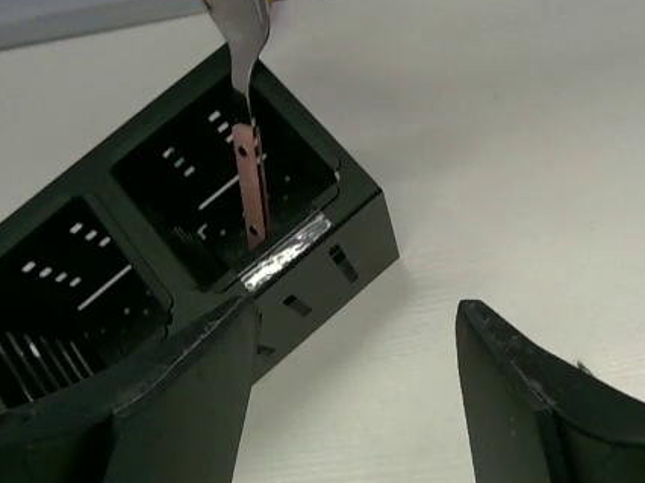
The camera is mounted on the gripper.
Operator: The spot at pixel (x=518, y=91) or the spot at pixel (x=203, y=274): which one is nearer the camera?
Robot: That's the spot at pixel (x=203, y=274).
Operator: Which lies at the greater depth: the spot at pixel (x=458, y=218) or the spot at pixel (x=167, y=377)?
Robot: the spot at pixel (x=458, y=218)
Operator: How far apart are the spot at pixel (x=167, y=377) and the spot at pixel (x=329, y=197) in real space, point to point?
Robot: Straight line: 0.163 m.
Operator: Between the spot at pixel (x=518, y=91) and the spot at pixel (x=458, y=218), what's the distance?
Robot: That's roughly 0.098 m.
